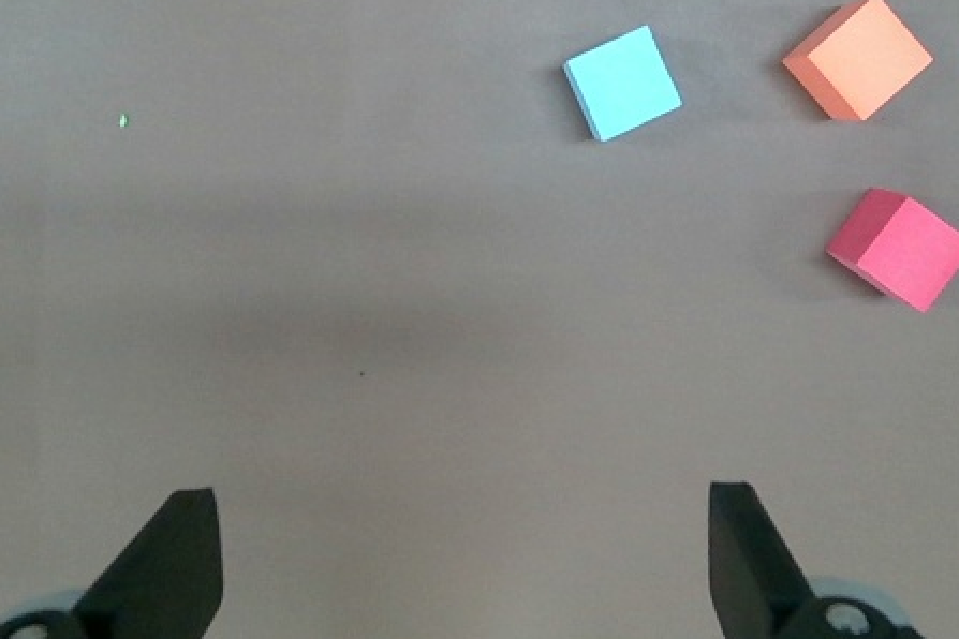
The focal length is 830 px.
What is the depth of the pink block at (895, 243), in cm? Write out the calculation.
Physical size ~ 8.0 cm
Edge pixels: (853, 213), (949, 282)
Size in the image = sqrt((949 - 853)**2 + (282 - 213)**2) = 118 px
Distance from the camera = focal length * physical size / size in the image = 830 * 8.0 / 118 = 56.3 cm
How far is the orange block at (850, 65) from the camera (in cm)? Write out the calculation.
Physical size ~ 7.4 cm
Edge pixels: (815, 97), (900, 22)
Size in the image = sqrt((900 - 815)**2 + (97 - 22)**2) = 113 px
Distance from the camera = focal length * physical size / size in the image = 830 * 7.4 / 113 = 54.4 cm
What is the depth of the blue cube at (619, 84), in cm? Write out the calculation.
Physical size ~ 6.2 cm
Edge pixels: (579, 103), (663, 66)
Size in the image = sqrt((663 - 579)**2 + (103 - 66)**2) = 92 px
Distance from the camera = focal length * physical size / size in the image = 830 * 6.2 / 92 = 55.9 cm
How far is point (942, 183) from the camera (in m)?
0.626
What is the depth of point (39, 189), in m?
0.624
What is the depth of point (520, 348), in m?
0.639
